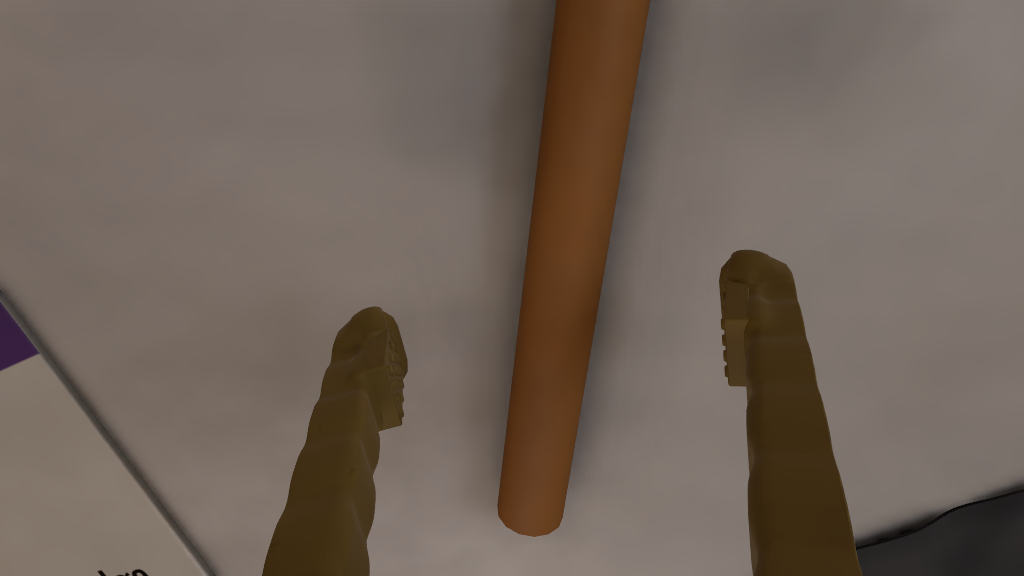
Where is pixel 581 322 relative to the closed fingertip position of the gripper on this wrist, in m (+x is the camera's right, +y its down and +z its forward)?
(0.011, 0.003, 0.019)

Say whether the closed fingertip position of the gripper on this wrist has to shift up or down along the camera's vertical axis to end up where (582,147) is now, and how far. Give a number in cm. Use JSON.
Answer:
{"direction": "up", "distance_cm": 5.2}

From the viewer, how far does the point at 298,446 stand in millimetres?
252

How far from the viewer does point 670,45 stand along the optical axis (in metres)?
0.184

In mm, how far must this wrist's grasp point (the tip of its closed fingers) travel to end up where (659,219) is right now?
61

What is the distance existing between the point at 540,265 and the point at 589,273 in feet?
0.054

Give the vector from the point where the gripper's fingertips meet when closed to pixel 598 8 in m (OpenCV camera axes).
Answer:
(0.011, -0.088, -0.016)

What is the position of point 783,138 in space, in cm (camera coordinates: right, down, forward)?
(9.3, -5.1, 19.0)

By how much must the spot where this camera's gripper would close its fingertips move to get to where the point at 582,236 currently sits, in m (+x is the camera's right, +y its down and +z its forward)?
(0.009, -0.025, 0.007)

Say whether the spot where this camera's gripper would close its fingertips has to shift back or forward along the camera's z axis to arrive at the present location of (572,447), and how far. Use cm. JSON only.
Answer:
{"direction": "forward", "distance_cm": 4.4}

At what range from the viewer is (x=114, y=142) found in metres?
0.212

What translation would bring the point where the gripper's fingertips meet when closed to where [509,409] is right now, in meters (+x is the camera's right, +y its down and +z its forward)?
(-0.014, 0.039, 0.045)

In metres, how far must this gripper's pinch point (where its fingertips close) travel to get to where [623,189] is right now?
0.059

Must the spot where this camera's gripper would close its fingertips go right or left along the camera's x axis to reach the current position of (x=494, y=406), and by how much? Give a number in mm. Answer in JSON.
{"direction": "left", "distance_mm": 21}

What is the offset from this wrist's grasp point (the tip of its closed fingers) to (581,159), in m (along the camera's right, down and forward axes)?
(0.008, -0.048, -0.001)

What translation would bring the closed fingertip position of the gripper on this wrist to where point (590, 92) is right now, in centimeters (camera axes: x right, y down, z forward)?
(1.0, -6.7, -0.8)

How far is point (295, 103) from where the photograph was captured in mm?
201

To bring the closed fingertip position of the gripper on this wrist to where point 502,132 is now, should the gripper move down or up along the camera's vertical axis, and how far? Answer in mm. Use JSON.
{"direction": "up", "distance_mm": 64}

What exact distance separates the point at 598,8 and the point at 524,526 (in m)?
0.187
